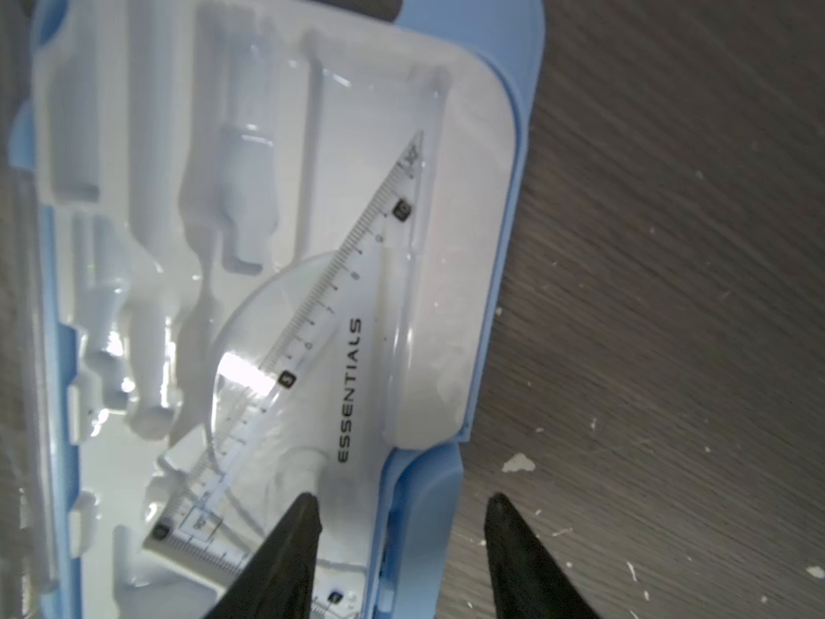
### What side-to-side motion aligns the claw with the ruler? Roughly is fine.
Best guess: 55 mm left.

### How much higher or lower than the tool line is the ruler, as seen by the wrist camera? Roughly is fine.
Should be 3 mm down.

